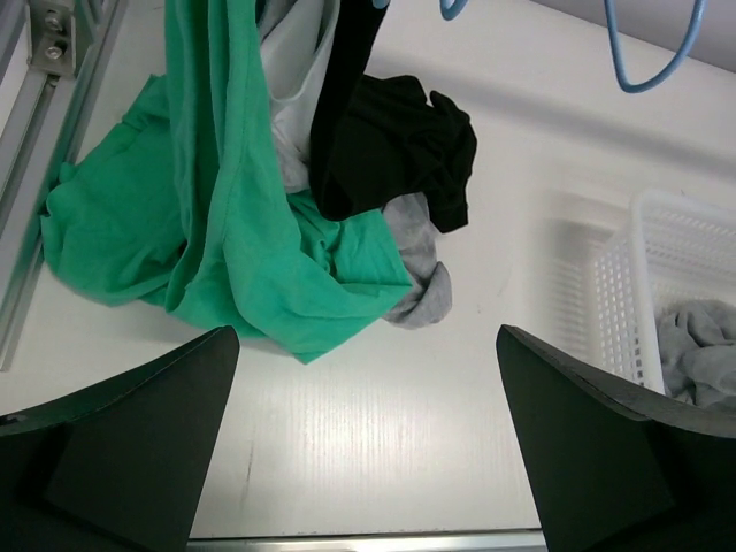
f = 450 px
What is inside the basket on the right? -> A piece of grey cloth is in the white basket.
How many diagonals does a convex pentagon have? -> A convex pentagon has five diagonals.
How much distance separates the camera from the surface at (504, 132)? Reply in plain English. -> The surface at (504, 132) has a depth from the camera of 55.9 centimeters.
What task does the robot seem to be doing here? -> Picking up or sorting laundry
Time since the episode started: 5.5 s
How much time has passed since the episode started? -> 5.5 s
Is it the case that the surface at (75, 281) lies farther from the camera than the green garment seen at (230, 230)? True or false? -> true
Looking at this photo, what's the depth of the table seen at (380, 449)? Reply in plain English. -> The camera depth at the table seen at (380, 449) is 39.1 centimeters.
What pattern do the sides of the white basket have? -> A grid of small holes
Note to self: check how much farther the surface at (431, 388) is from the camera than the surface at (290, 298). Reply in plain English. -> The surface at (431, 388) is more remote from the camera than the surface at (290, 298) by 9.6 centimeters.
